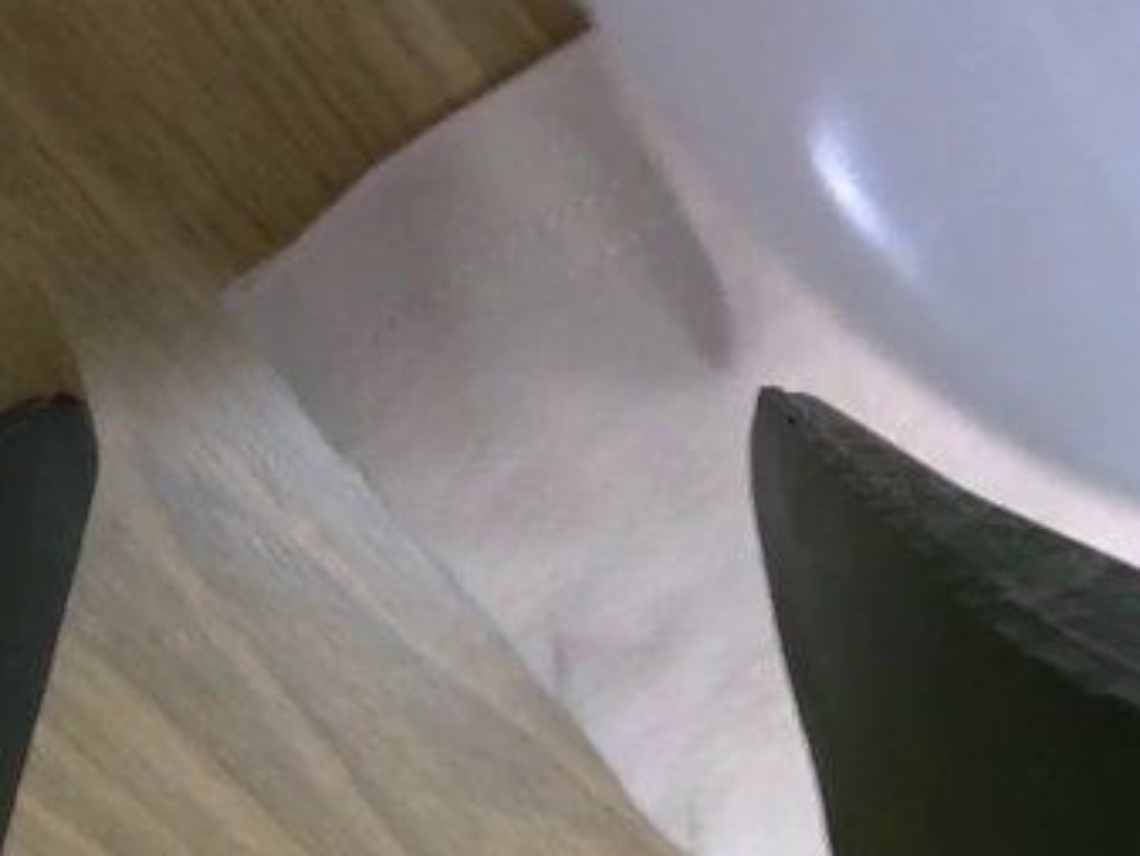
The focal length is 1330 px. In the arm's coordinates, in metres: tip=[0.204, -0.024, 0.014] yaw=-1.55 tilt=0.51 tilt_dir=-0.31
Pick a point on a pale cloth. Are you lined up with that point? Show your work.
Pale cloth: at (522, 326)
Going straight down, the gripper lands at: (407, 390)
Error right in the picture ≈ 0.013 m
Error up in the picture ≈ 0.008 m
Picture right, in the arm's axes = (cos(yaw), sin(yaw)) = (cos(-1.55), sin(-1.55)) = (0.021, -1.000)
Picture up, in the arm's axes = (-sin(yaw), cos(yaw)) = (1.000, 0.021)
Move = error right × picture right + error up × picture up = 0.013 × (0.021, -1.000) + 0.008 × (1.000, 0.021) = (0.008, -0.013) m
Goal = tip + move = (0.204, -0.024) + (0.008, -0.013) = (0.212, -0.037) m
Length of the move = √(0.008² + (-0.013)²) = 0.015 m
Lined up (within 0.02 m)? 0.015 < 0.02, so yes
